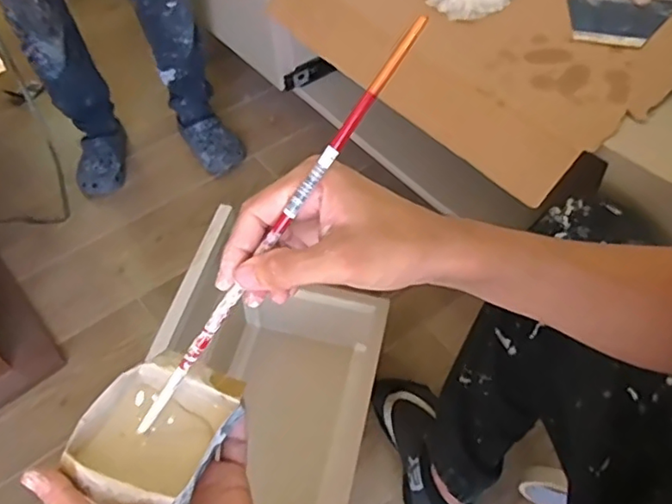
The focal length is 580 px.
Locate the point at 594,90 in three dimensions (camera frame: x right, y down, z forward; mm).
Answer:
(305, -191, 689)

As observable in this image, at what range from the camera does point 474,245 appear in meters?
0.340

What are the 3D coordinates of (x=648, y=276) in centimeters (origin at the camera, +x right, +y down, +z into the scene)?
(20.1, 1.6, 37.7)

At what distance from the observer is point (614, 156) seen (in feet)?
2.114

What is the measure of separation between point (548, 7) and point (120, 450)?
74.7 centimetres

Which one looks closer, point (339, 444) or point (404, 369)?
point (339, 444)

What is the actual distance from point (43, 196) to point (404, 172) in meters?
1.001

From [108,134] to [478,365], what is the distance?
104.5cm

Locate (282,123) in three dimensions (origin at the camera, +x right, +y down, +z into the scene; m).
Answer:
(-0.137, -0.329, 1.494)

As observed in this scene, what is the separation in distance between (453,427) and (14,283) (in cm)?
92.0

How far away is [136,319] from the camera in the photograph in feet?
3.815

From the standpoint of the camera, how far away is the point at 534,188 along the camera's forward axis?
66.4cm

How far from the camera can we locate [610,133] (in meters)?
0.649

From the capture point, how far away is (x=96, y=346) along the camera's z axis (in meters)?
1.119

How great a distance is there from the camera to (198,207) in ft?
4.158

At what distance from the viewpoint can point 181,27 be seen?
119.5cm

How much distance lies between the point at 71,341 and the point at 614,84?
0.999 meters

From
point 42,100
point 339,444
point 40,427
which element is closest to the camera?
point 339,444

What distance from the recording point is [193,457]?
0.378 meters

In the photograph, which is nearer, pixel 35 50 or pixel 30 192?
pixel 35 50

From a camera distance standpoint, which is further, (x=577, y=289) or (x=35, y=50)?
(x=35, y=50)

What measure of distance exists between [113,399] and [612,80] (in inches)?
25.49

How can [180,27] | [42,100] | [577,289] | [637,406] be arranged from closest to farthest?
[577,289]
[637,406]
[180,27]
[42,100]
